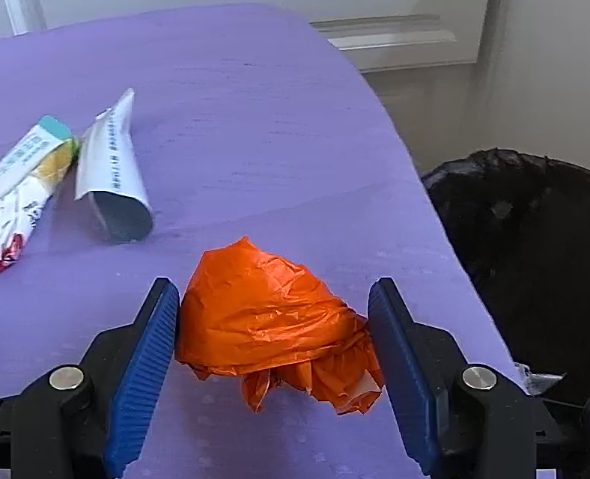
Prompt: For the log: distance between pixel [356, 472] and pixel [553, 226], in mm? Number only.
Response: 316

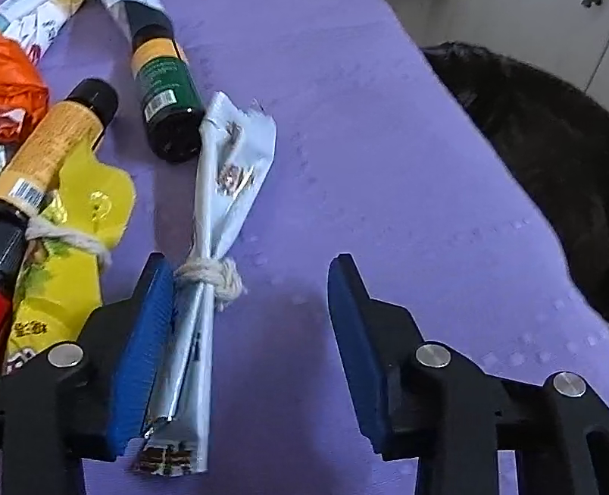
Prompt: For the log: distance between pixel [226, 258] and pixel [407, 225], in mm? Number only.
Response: 59

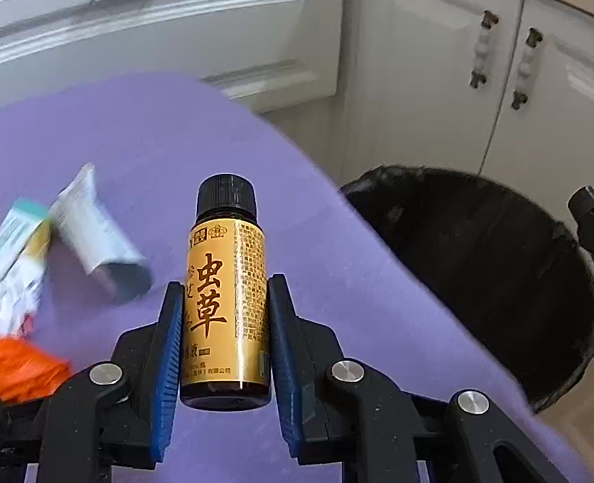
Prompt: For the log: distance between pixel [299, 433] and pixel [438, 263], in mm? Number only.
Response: 408

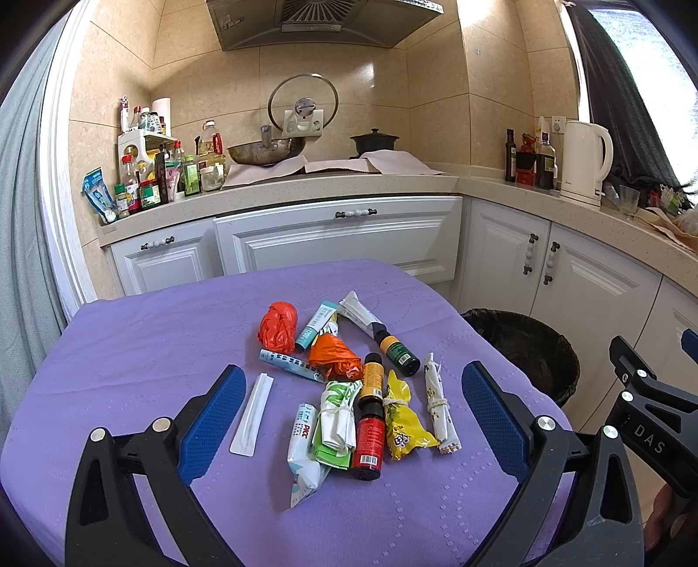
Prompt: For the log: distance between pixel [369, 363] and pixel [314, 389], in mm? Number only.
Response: 64

